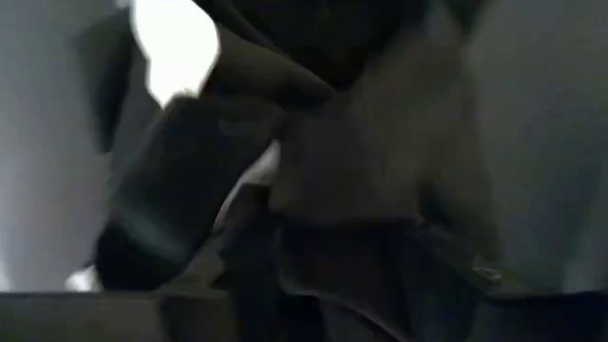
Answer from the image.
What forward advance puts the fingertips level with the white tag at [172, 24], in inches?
Something like 1.5 inches.
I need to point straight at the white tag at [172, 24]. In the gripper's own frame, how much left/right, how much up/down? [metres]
You'd move 0.064 metres left and 0.070 metres up.
